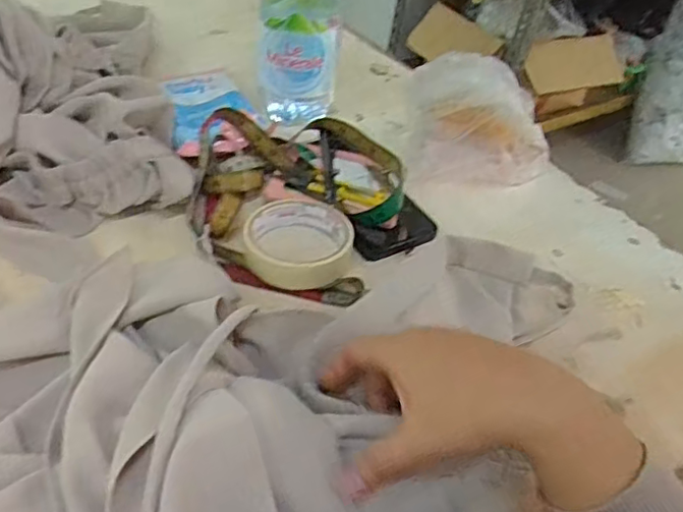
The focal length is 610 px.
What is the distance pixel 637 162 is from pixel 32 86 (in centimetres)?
212.6

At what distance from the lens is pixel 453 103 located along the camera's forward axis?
569 mm

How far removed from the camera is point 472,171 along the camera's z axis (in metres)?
0.586

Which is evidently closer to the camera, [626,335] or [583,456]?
[583,456]

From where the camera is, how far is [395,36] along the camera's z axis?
1.957 metres

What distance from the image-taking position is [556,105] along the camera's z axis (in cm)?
216.8

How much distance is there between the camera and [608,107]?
212.2 cm

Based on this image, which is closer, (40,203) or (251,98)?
(40,203)

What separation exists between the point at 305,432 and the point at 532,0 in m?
1.515

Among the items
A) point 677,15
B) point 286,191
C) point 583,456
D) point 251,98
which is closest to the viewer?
point 583,456

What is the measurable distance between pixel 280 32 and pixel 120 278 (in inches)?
11.76

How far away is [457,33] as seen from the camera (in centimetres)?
180.6

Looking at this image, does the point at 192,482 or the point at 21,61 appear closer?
the point at 192,482

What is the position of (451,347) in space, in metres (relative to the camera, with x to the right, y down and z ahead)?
(0.058, 0.048, 0.331)

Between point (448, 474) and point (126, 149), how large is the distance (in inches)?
14.23

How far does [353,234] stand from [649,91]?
192.3 cm

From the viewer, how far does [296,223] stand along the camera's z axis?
0.535m

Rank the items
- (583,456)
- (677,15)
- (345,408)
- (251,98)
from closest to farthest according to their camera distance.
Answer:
(583,456) < (345,408) < (251,98) < (677,15)

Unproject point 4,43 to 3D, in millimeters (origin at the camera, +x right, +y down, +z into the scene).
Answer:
(-321, -202, 562)

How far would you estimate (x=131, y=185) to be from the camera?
504 millimetres

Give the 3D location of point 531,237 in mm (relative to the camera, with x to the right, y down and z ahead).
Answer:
(171, -17, 566)

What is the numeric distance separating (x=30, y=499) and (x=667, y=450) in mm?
382

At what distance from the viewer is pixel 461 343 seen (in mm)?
334
